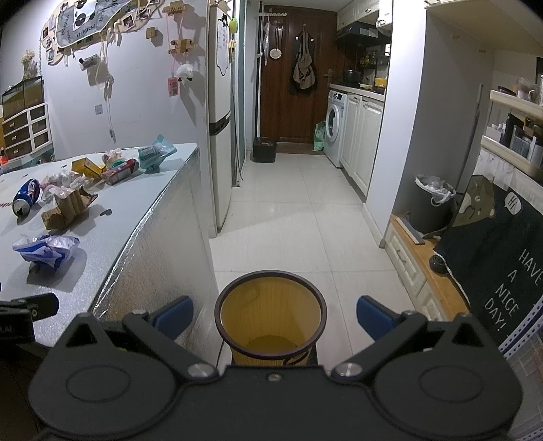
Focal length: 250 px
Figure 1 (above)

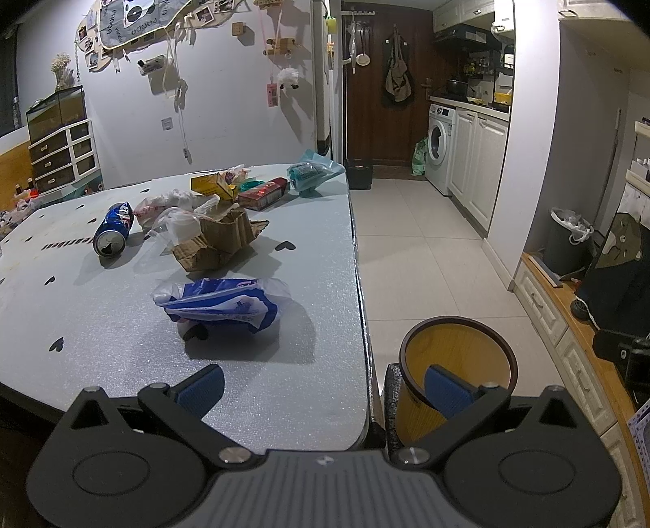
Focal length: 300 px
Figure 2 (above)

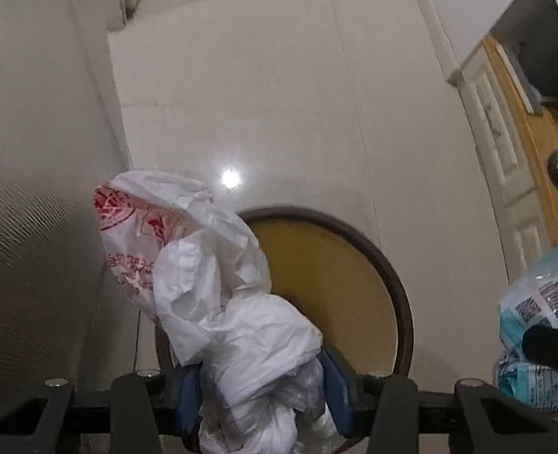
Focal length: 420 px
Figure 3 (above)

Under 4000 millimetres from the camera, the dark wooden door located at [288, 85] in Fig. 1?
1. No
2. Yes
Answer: 2. Yes
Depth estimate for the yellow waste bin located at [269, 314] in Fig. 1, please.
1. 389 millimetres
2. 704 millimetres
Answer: 2. 704 millimetres
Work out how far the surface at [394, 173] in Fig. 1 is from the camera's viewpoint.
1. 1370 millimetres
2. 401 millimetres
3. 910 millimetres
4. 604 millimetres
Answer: 1. 1370 millimetres
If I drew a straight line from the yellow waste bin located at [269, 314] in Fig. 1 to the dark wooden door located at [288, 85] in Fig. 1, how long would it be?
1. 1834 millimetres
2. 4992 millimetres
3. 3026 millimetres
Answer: 3. 3026 millimetres
